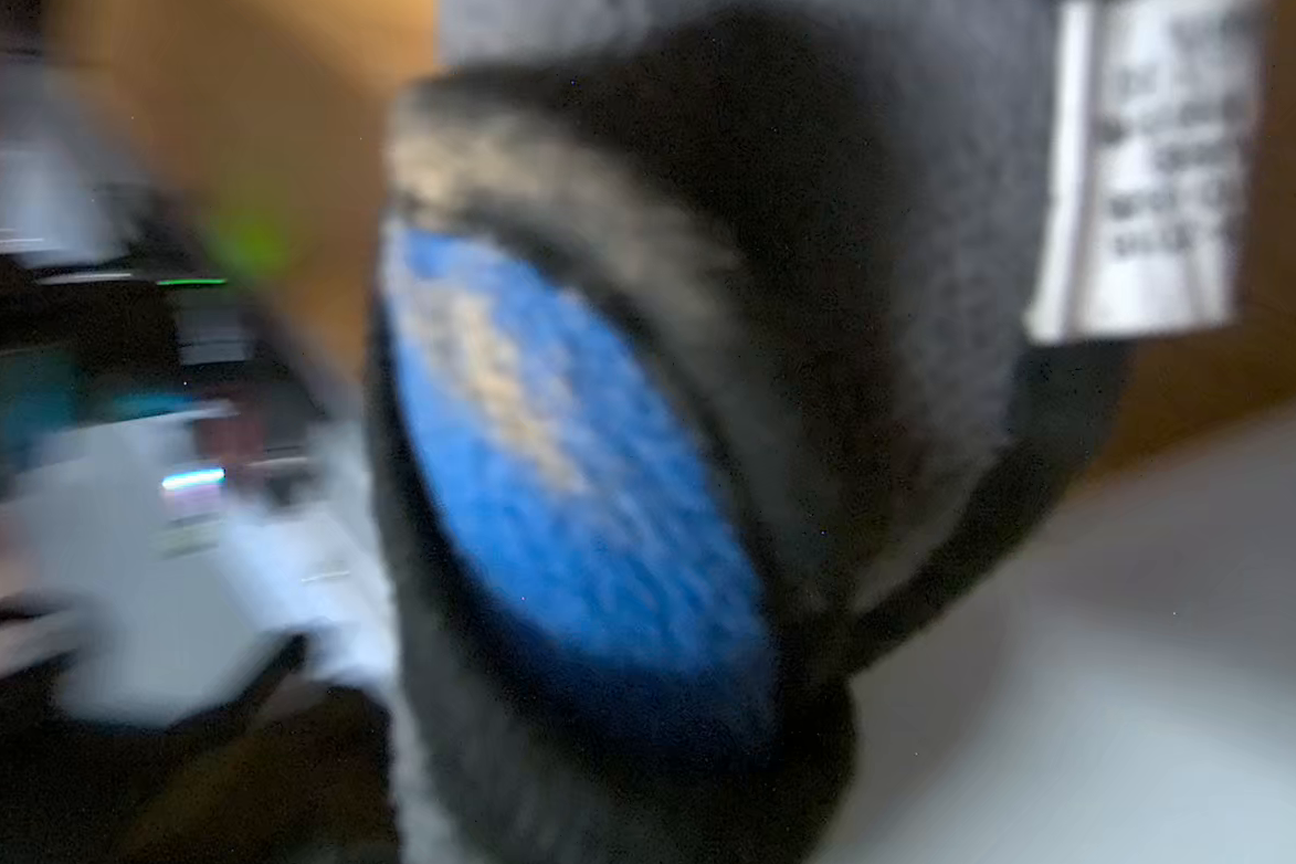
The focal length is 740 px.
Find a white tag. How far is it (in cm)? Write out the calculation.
Location: (1159, 46)
Endpoints: (1054, 142), (1249, 165)
Size in the image = √((1249 - 1054)² + (165 - 142)²) = 196 px
Actual size ≈ 1.5 cm
Distance = focal length × actual size / size in the image = 740 × 1.5 / 196 = 5.7 cm
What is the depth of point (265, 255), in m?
0.350
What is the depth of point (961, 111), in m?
0.055
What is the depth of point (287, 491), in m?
0.335
